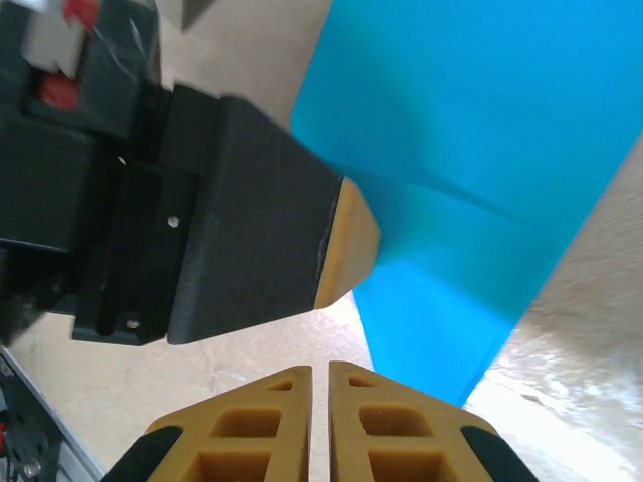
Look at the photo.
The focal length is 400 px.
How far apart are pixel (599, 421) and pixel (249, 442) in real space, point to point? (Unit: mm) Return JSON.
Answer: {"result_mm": 103}
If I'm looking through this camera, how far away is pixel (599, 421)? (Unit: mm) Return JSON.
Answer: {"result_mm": 109}
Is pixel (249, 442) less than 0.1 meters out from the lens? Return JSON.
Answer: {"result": true}
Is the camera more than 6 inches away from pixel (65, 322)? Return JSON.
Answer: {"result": true}
